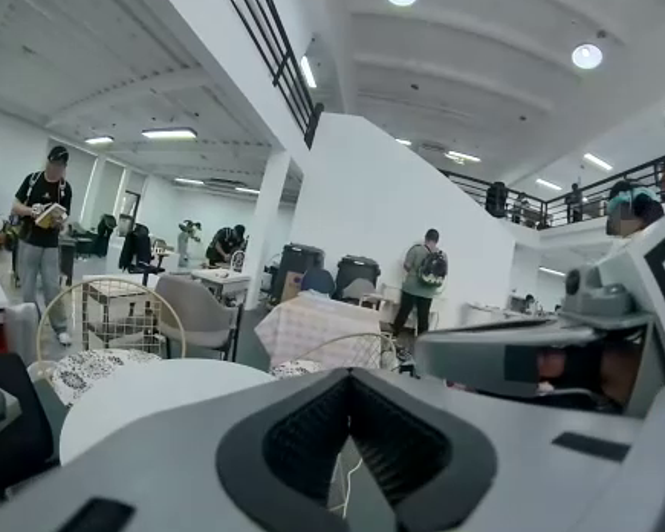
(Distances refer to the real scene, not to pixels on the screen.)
Distance between the point at 392,87 and the point at 280,162 please

Approx. 4.55m

How do the point at 168,340 and the point at 471,150 compare, which is closer to the camera?

The point at 168,340

The point at 338,216 closer than 2m to the lens? Return a boolean.

False

distance from camera to the point at 280,162?

Approx. 3.18m

For this image, is the point at 411,283 less than 2m away from the camera? Return a boolean.

False

need distance the point at 506,237 to the point at 471,150

Approx. 5.15m

Estimate depth: the point at 392,87.

Approx. 5.19m

